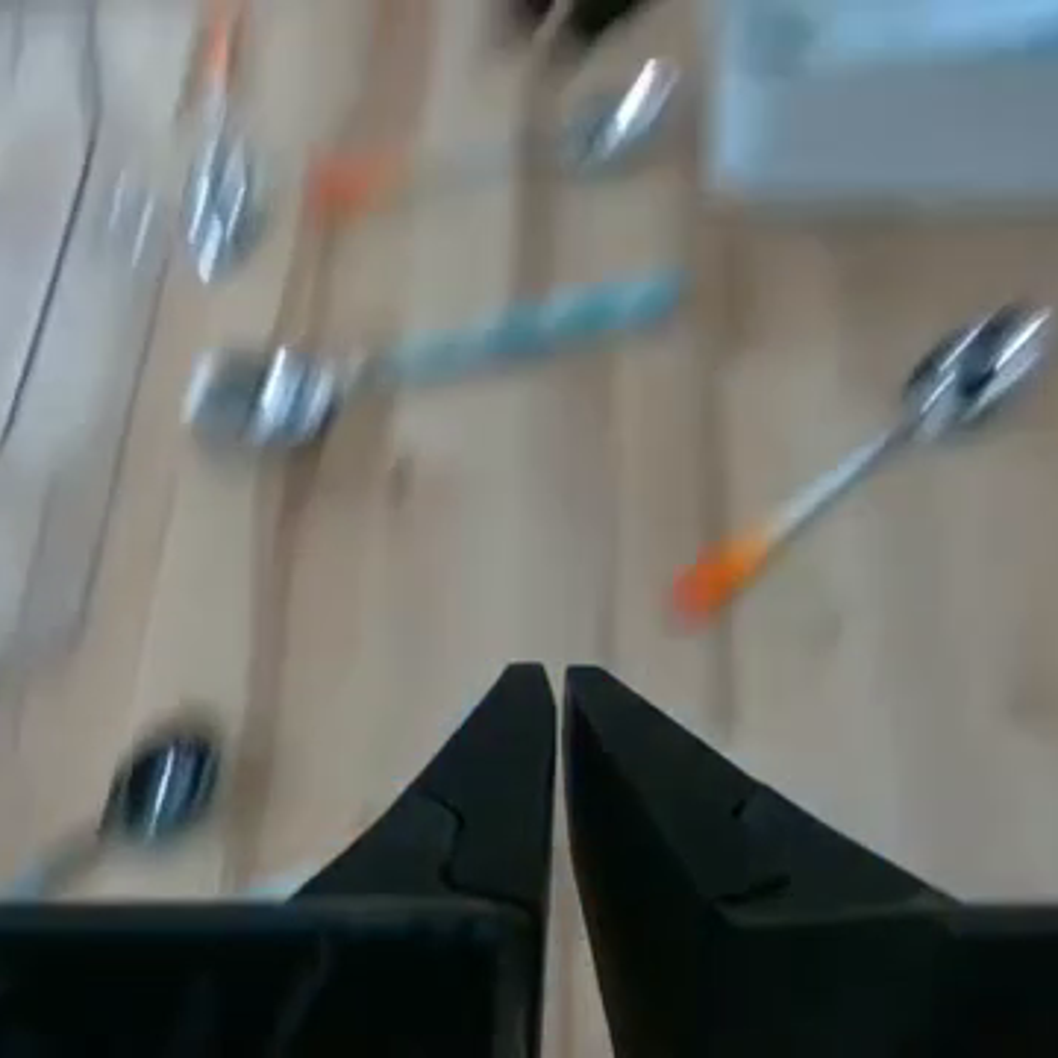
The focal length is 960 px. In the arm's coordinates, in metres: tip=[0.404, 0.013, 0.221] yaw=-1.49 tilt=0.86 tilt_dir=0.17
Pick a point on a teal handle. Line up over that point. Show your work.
Teal handle: at (615, 307)
Where the gripper would land: (585, 931)
Error right in the image ≈ 0.028 m
Error up in the image ≈ 0.238 m
Image right, in the arm's axes = (cos(yaw), sin(yaw)) = (cos(-1.49), sin(-1.49)) = (0.081, -0.997)
Image up, in the arm's axes = (-sin(yaw), cos(yaw)) = (0.997, 0.081)
Move = error right × image right + error up × image up = 0.028 × (0.081, -0.997) + 0.238 × (0.997, 0.081) = (0.240, -0.009) m
Goal = tip + move = (0.404, 0.013) + (0.240, -0.009) = (0.644, 0.004) m
Length of the move = √(0.240² + (-0.009)²) = 0.240 m
Lined up already (within 0.02 m)? 0.240 ≥ 0.02, so no
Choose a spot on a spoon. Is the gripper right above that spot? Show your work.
Spoon: at (974, 368)
Where the gripper would land: (585, 931)
Error right in the image ≈ 0.156 m
Error up in the image ≈ 0.187 m
Image right, in the arm's axes = (cos(yaw), sin(yaw)) = (cos(-1.49), sin(-1.49)) = (0.081, -0.997)
Image up, in the arm's axes = (-sin(yaw), cos(yaw)) = (0.997, 0.081)
Move = error right × image right + error up × image up = 0.156 × (0.081, -0.997) + 0.187 × (0.997, 0.081) = (0.199, -0.140) m
Goal = tip + move = (0.404, 0.013) + (0.199, -0.140) = (0.603, -0.127) m
Length of the move = √(0.199² + (-0.140)²) = 0.243 m
Lined up (within 0.02 m)? 0.243 ≥ 0.02, so no
